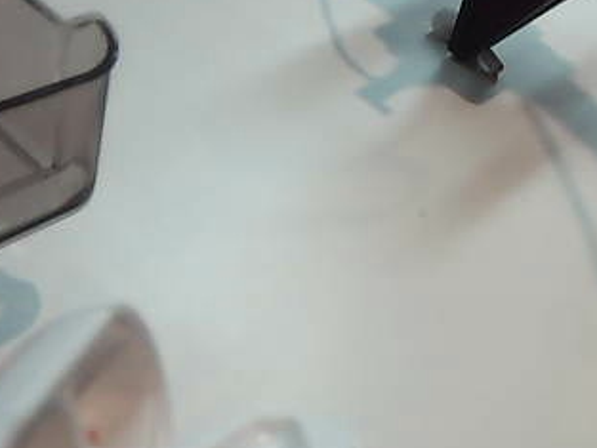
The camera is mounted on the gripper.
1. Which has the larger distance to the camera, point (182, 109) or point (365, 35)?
point (365, 35)
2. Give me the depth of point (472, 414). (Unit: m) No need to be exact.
approx. 0.27 meters
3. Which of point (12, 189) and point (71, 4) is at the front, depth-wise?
point (12, 189)
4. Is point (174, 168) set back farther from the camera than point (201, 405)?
yes
